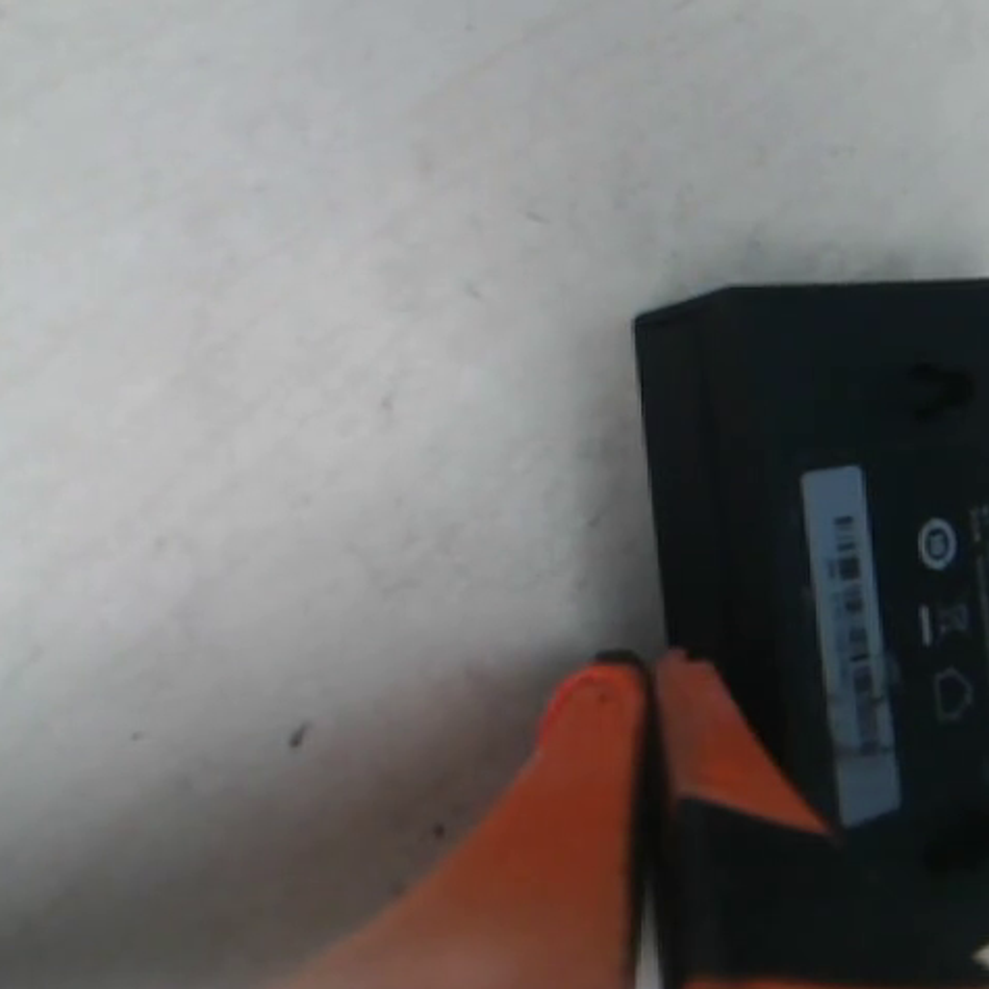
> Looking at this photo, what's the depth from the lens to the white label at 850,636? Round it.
12 centimetres.
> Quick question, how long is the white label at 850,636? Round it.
4 centimetres.
